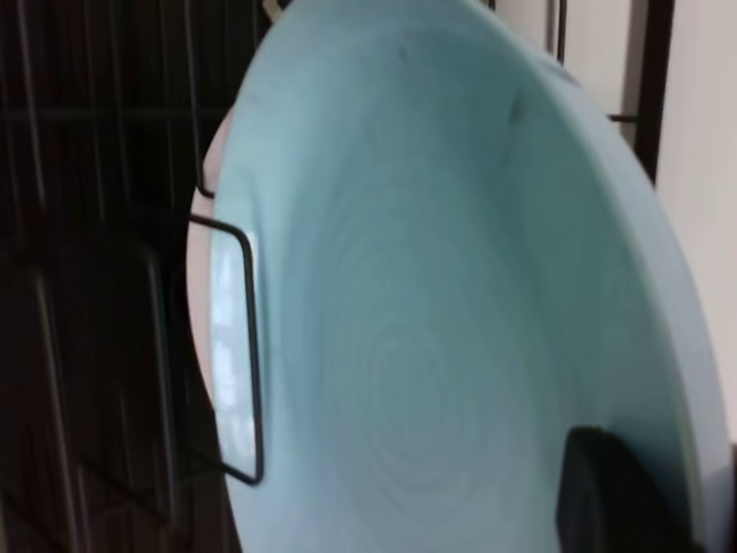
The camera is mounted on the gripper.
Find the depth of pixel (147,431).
Its depth is about 31.0 centimetres.
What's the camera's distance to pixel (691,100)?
Roughly 31.1 centimetres from the viewpoint.
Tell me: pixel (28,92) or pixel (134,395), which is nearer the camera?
Closer: pixel (28,92)
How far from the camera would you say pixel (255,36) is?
About 30.7 centimetres from the camera.
